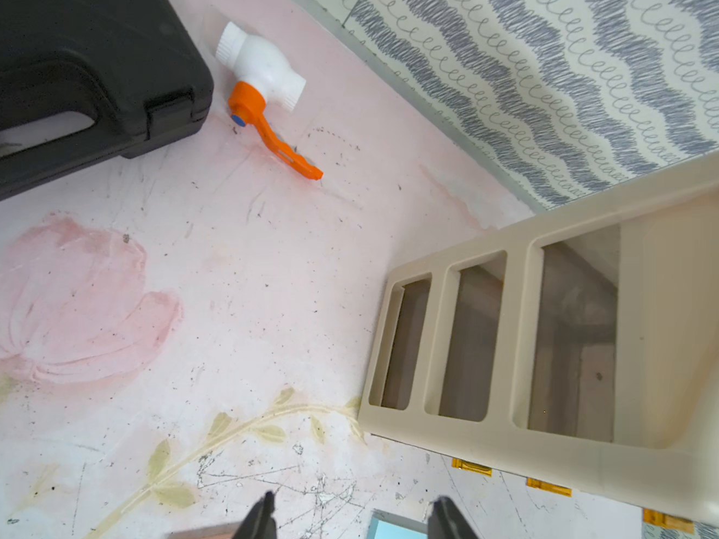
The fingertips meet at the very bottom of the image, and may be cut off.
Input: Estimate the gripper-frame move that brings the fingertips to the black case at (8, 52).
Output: 0.181 m left, 0.116 m up, 0.167 m forward
